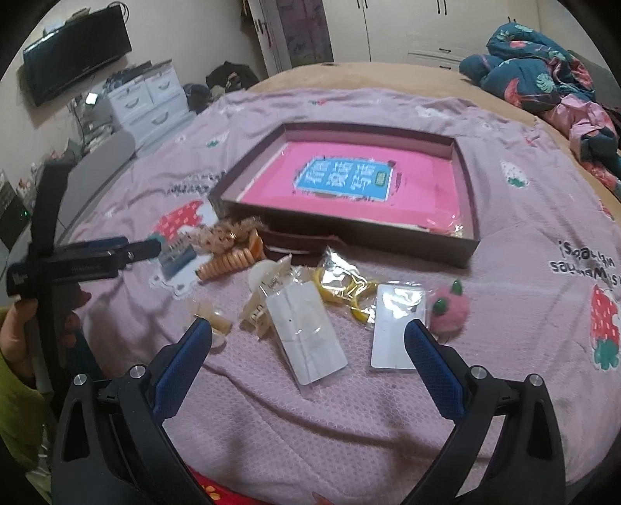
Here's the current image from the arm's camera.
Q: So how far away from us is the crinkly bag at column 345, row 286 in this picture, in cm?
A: 19.8 centimeters
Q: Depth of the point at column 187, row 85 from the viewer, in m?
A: 1.301 meters
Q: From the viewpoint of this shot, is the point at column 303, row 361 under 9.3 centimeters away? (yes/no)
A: no
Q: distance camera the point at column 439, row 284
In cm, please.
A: 19.3 centimeters
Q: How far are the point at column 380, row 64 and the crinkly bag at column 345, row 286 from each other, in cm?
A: 155.4 centimeters
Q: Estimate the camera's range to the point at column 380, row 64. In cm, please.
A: 107.8 centimeters
